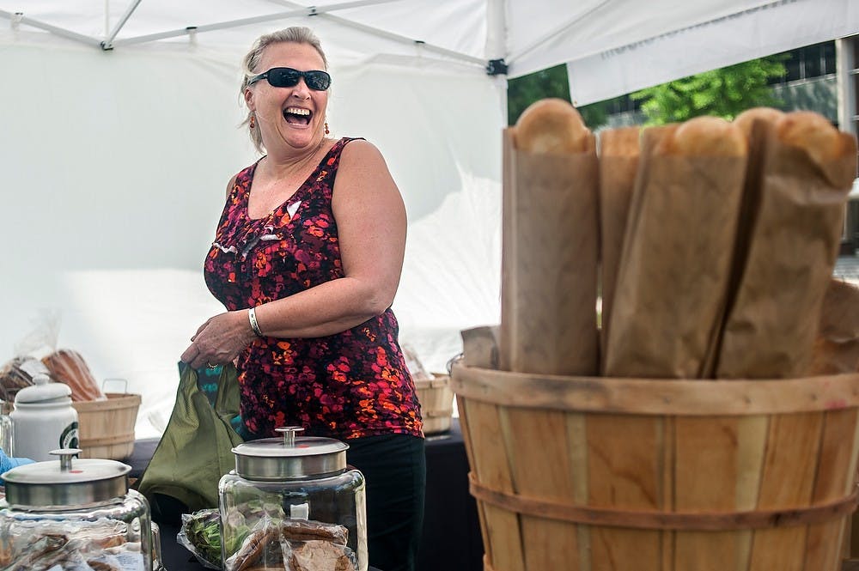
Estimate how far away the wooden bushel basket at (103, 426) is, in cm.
287.1
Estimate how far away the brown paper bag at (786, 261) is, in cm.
77.0
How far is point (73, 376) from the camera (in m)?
2.89
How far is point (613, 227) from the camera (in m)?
0.81
